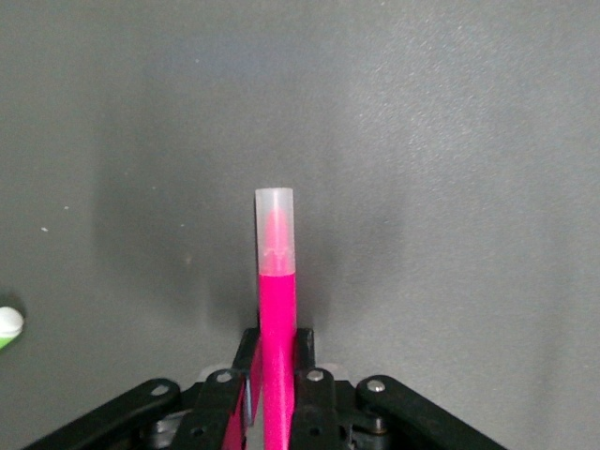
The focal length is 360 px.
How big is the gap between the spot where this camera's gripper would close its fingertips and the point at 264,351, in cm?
2.0

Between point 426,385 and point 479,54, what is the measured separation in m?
0.142

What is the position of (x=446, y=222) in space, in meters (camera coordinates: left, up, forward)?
(-0.061, 0.003, 0.154)

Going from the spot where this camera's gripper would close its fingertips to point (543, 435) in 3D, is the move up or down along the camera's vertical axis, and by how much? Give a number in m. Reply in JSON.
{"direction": "down", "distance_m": 0.027}

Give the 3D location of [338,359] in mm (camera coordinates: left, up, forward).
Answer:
(-16, -58, 160)

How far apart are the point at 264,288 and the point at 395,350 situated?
64 millimetres

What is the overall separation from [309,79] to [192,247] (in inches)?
3.50

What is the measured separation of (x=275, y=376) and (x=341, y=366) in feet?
0.102

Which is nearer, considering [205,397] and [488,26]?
[205,397]

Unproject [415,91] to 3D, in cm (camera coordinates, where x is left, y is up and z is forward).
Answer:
(-4.7, 5.8, 15.2)

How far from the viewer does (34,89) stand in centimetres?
16.2

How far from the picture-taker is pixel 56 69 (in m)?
0.161

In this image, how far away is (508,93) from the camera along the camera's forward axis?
0.489 feet

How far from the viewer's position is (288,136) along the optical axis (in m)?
0.156

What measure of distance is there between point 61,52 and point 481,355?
22.8 centimetres

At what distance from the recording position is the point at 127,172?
6.37 inches

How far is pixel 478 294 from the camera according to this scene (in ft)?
0.507

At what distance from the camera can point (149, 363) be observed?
0.545ft

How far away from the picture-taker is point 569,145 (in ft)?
0.488

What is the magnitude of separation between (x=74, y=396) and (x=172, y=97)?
5.75 inches

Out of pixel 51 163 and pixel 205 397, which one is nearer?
pixel 205 397

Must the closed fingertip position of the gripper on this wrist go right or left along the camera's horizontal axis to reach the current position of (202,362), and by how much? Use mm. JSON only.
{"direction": "left", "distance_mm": 35}

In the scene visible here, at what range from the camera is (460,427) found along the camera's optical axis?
9.2cm

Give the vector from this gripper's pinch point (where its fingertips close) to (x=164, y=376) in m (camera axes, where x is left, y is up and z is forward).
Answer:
(0.053, -0.005, 0.002)
